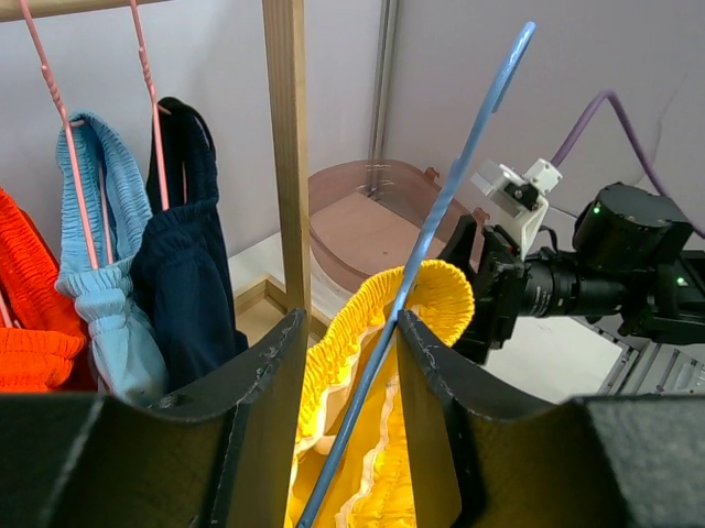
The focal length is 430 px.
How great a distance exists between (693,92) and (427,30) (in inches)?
19.00

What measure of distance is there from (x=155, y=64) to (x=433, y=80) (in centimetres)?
55.2

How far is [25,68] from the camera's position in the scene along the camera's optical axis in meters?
0.51

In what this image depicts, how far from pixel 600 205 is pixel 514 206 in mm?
67

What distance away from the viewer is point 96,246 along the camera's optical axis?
1.389ft

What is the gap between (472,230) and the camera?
38.8 cm

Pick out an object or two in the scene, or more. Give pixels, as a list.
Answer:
- gathered yellow waistband (430, 298)
- blue wire hanger (449, 188)

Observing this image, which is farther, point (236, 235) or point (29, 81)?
point (236, 235)

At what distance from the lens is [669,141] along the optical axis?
0.66 m

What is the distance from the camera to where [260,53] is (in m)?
0.73

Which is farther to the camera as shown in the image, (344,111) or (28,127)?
(344,111)

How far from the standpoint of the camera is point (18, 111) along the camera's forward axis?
1.723 feet

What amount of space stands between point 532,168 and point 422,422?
28.4 centimetres

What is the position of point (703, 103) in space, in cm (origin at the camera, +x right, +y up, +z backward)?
(50.5, 23.4, -60.6)

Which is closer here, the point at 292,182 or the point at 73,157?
the point at 73,157

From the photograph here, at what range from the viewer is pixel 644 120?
66.6 cm

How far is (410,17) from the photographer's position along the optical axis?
879 mm

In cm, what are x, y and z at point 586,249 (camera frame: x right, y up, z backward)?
(19.2, 1.4, -34.8)
